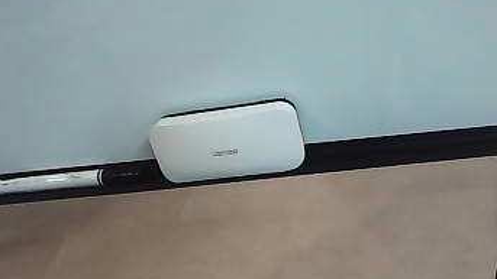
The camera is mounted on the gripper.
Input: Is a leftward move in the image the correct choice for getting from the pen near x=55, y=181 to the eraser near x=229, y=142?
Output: no
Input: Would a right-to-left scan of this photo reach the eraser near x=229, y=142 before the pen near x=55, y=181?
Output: yes
